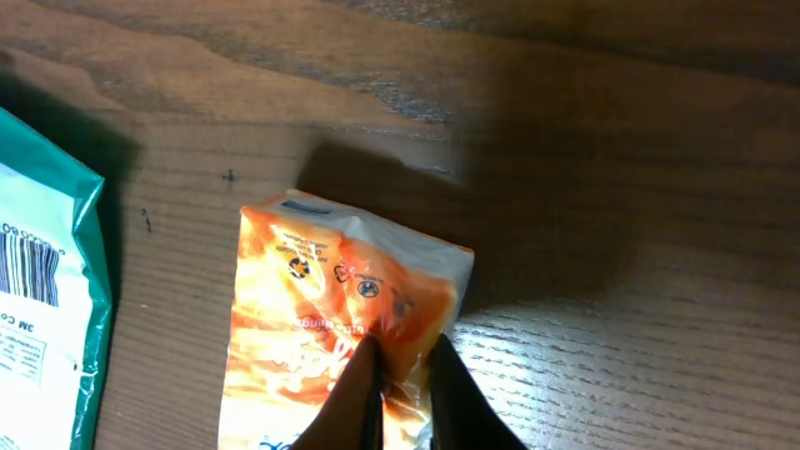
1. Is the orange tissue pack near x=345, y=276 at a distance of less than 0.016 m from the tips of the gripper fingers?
no
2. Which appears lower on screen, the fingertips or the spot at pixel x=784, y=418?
the spot at pixel x=784, y=418
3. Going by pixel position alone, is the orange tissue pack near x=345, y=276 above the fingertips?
yes
